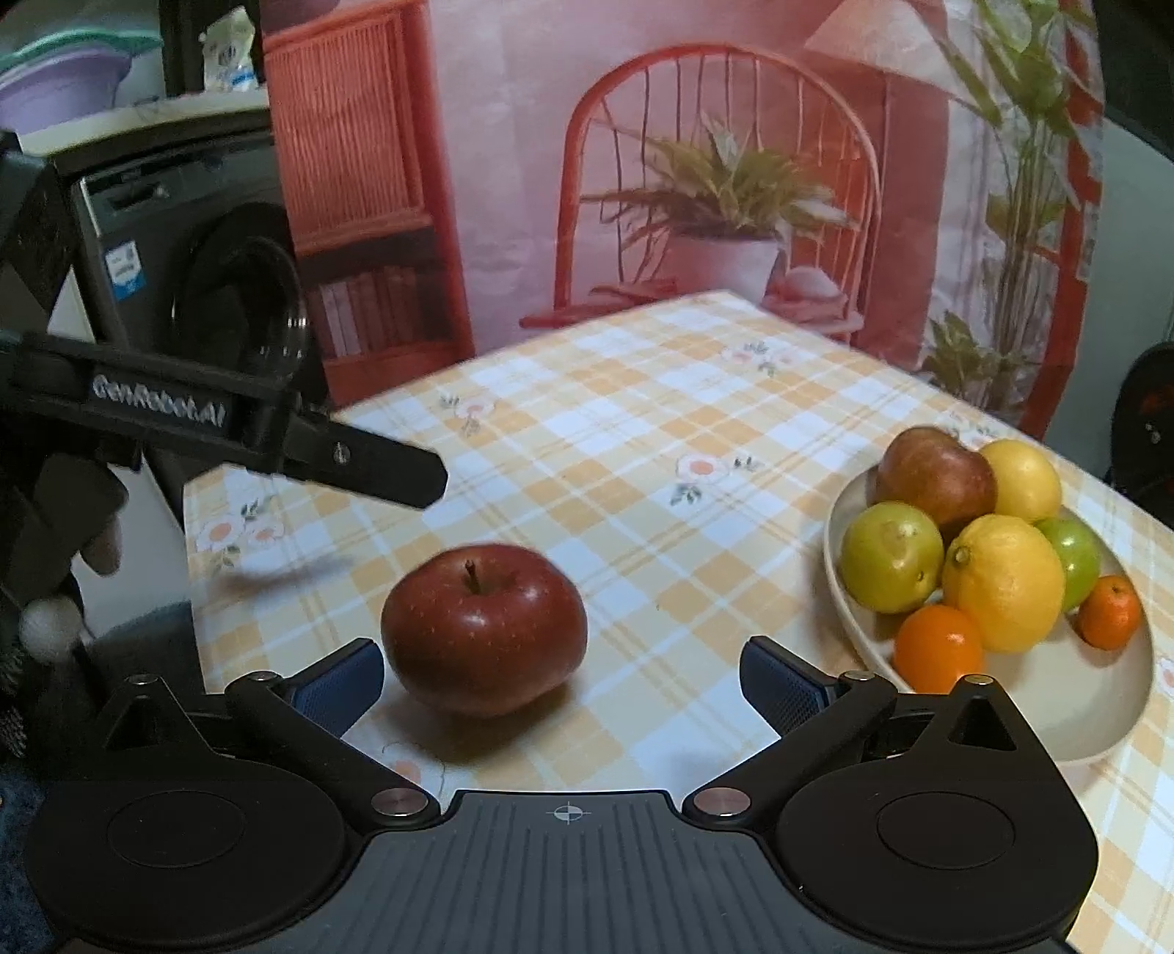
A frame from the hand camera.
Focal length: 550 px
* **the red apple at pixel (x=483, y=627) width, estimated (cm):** 6.5
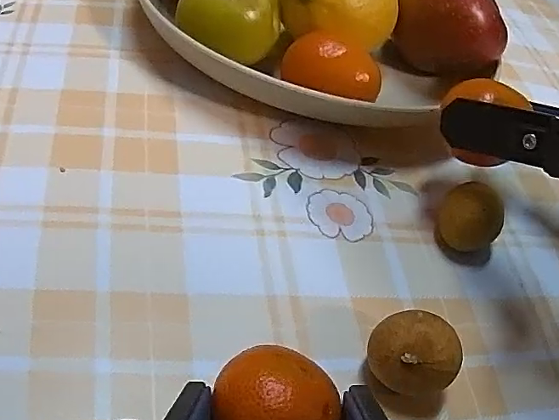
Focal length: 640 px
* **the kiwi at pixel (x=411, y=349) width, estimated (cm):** 2.9
